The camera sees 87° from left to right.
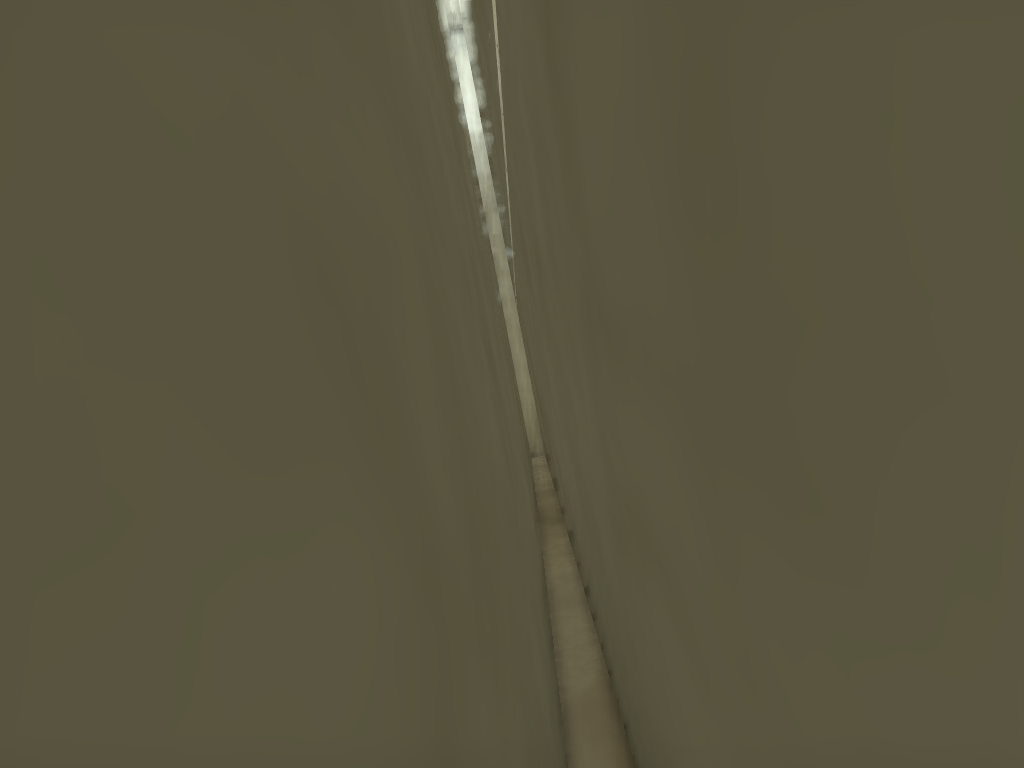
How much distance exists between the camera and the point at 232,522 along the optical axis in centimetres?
11.1

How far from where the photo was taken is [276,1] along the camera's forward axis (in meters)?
0.204

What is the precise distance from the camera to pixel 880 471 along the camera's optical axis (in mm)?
138

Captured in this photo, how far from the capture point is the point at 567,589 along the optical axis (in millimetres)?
2234

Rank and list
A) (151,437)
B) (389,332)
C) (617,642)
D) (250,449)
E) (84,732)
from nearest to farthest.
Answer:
(84,732) < (151,437) < (250,449) < (389,332) < (617,642)

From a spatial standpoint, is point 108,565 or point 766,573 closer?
point 108,565

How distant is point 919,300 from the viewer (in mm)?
114

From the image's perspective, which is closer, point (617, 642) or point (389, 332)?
point (389, 332)

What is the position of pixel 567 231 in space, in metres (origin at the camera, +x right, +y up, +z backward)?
(0.066, 0.181, -0.640)

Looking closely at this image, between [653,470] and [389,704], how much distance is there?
279 mm

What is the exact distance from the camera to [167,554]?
3.58 inches

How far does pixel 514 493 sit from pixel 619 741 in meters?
0.673

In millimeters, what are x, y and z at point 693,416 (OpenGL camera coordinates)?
(96, -17, -286)

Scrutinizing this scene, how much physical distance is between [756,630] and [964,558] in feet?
0.521

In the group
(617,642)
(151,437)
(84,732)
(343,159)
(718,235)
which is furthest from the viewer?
(617,642)

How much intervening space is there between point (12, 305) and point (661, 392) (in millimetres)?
317

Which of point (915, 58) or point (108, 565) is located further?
point (915, 58)

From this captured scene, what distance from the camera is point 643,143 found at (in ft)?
0.927

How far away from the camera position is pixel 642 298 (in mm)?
346

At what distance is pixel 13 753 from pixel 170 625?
28mm

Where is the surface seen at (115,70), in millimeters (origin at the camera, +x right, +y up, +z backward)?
(-75, 59, -102)

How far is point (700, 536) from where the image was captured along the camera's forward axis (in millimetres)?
317
